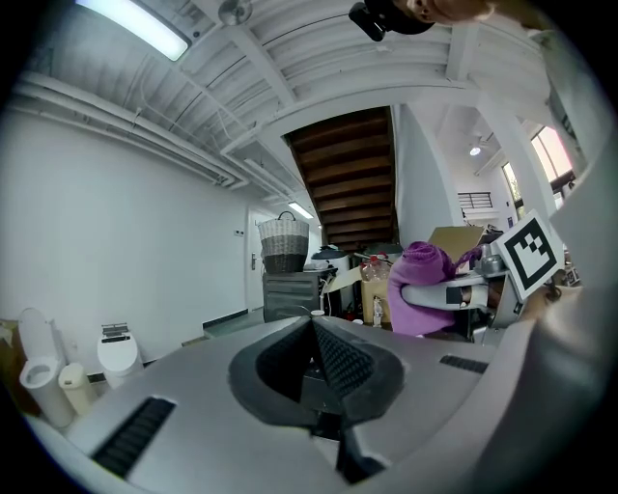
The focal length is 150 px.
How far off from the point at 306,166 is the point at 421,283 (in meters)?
2.082

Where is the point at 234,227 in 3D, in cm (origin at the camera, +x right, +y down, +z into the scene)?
(-133.8, -33.2, 236.6)

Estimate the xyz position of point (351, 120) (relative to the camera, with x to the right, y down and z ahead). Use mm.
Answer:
(459, -1442, 1322)

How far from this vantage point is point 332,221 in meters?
2.533

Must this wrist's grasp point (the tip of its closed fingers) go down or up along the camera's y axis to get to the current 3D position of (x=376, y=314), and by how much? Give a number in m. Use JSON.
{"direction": "down", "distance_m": 0.308}

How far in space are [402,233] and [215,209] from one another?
10.281 feet

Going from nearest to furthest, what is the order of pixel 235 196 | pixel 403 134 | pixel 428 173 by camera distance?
pixel 428 173, pixel 403 134, pixel 235 196

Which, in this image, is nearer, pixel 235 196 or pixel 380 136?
pixel 380 136

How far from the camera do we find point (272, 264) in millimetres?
1086

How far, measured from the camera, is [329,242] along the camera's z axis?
2988 mm

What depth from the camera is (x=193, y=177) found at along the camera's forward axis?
5.363ft

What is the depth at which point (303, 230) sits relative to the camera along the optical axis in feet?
3.810

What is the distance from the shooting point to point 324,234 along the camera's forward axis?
9.373ft

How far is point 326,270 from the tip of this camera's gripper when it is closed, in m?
1.080

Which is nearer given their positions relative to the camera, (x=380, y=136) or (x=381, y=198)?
(x=380, y=136)

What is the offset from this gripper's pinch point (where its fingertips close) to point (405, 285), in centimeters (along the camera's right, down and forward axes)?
(12.2, 0.1, 6.7)

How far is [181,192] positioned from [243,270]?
1.606 metres

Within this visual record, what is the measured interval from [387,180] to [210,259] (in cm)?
280.3

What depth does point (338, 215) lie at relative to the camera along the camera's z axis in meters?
2.495

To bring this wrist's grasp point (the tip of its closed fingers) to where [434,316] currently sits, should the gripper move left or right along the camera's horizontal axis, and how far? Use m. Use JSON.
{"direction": "right", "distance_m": 0.149}

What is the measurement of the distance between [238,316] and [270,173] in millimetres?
2457

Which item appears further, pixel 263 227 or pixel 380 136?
pixel 380 136

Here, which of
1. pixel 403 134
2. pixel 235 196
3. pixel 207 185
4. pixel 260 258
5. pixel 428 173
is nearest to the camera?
pixel 428 173

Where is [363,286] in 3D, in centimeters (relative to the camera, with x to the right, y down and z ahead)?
(30.1, 22.8, 78.6)

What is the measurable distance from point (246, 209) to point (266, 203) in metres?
0.654

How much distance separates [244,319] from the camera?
6.892 feet

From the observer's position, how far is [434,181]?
0.954 metres
